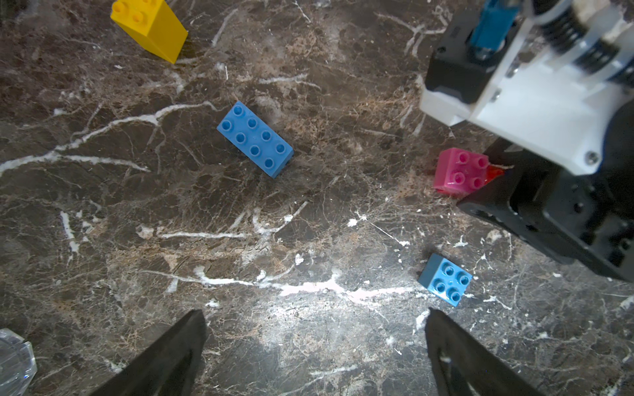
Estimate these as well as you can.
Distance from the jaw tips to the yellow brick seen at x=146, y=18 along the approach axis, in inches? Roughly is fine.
6
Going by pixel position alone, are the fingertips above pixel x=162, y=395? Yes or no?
yes
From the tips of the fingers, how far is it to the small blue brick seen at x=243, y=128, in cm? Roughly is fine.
16
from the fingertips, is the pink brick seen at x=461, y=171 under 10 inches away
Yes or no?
yes
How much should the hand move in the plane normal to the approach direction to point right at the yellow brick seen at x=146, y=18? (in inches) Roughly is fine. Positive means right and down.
(-5, -5)
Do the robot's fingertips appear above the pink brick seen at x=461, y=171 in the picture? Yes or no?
no
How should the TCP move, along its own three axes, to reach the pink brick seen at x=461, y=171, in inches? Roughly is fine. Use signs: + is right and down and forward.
(5, -1, 4)
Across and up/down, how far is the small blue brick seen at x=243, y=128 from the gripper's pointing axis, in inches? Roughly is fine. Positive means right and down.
(-2, -2)
